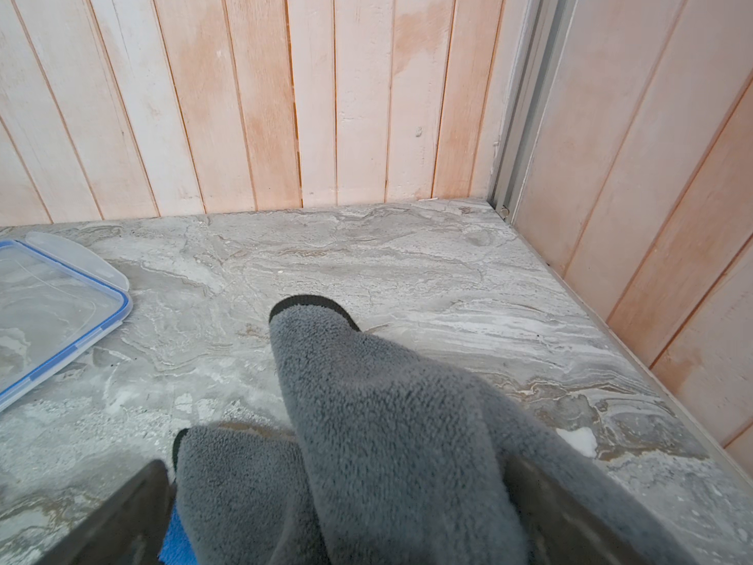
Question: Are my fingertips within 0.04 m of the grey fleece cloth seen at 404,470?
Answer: yep

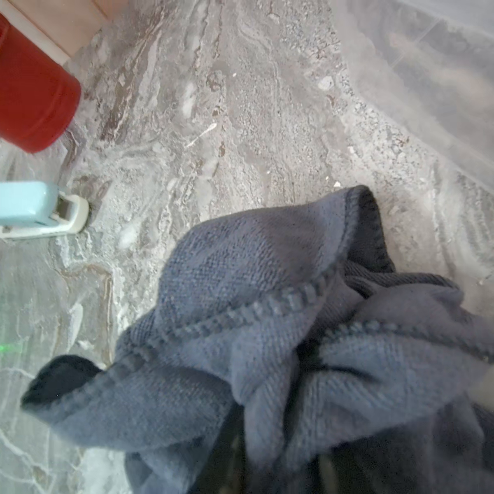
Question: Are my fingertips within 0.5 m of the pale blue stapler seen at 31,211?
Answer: yep

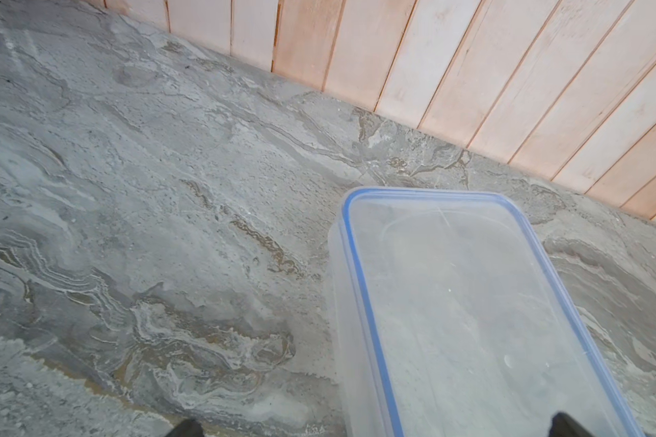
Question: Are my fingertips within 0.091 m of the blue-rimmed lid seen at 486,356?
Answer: nope

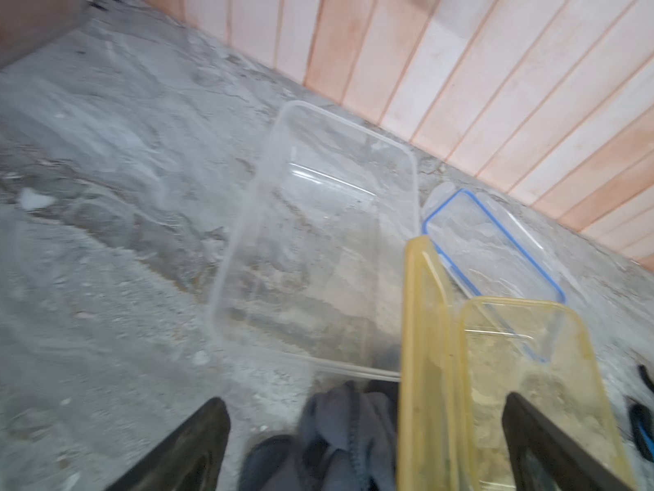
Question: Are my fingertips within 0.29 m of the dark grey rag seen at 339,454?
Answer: yep

